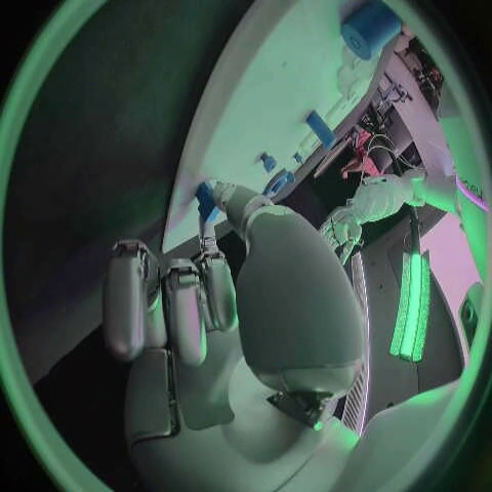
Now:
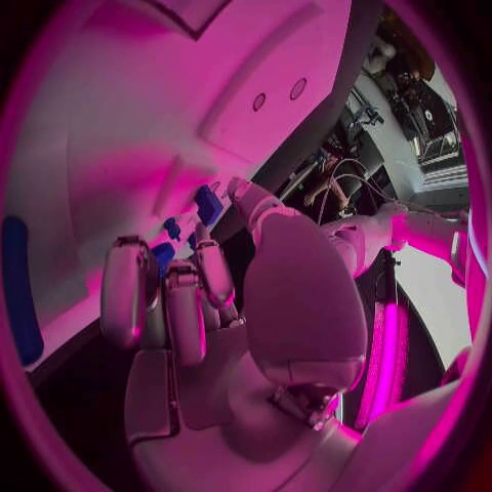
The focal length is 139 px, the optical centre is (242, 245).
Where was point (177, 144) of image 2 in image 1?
[321, 118]
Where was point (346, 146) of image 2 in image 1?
[376, 123]
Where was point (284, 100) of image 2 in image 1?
[348, 105]
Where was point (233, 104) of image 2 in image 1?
[338, 108]
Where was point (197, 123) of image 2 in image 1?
[327, 112]
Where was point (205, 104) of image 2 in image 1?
[331, 107]
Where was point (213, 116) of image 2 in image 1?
[332, 111]
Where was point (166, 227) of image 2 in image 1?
[295, 156]
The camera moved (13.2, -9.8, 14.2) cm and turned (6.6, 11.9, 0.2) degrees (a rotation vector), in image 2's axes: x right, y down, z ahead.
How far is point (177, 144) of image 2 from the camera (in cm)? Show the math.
Match in image 1: (321, 118)
Lens distortion: too large to triangulate
Depth by eye ≈ 7.2 cm
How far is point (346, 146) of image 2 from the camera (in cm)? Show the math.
Match in image 1: (376, 123)
Lens distortion: too large to triangulate
Depth by eye ≈ 37.8 cm
